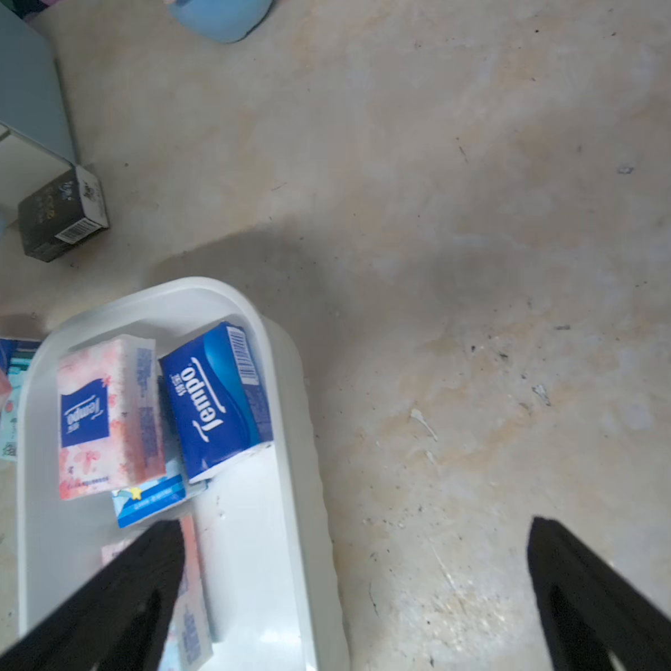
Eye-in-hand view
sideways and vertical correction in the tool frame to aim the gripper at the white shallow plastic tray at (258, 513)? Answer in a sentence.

The sideways and vertical offset from the gripper's axis to the white shallow plastic tray at (258, 513) is 5.2 cm left and 11.2 cm down.

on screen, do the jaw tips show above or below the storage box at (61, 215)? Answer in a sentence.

The jaw tips appear below the storage box at (61, 215) in the image.

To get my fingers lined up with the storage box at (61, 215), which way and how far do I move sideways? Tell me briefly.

Approximately 21.7 cm left.

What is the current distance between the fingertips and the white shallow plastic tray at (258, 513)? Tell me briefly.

About 15.7 cm from the white shallow plastic tray at (258, 513).

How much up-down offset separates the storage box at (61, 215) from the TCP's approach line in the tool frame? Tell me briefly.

3.2 cm up relative to the gripper axis.

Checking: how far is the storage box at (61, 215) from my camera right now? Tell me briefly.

28.8 cm.

